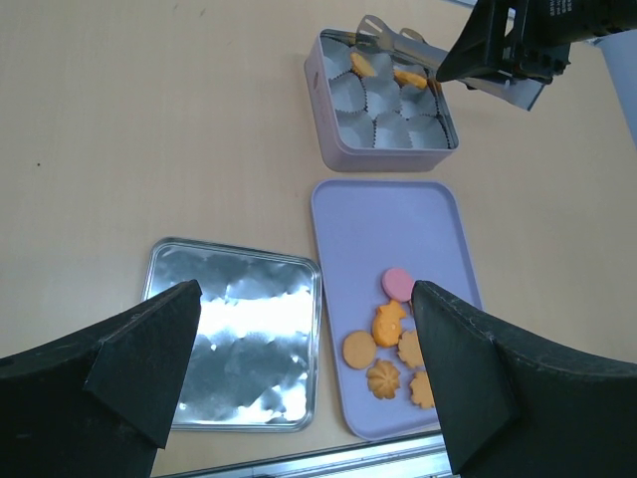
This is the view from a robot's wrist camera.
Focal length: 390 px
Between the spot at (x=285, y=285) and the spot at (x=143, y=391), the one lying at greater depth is the spot at (x=285, y=285).
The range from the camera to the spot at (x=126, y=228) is 40 cm.
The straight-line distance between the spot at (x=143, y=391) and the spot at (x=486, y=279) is 52 cm.
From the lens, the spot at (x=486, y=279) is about 54 cm away.
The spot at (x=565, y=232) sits 62 cm from the camera.
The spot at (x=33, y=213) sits 37 cm from the camera.
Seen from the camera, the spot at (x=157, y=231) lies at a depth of 41 cm.
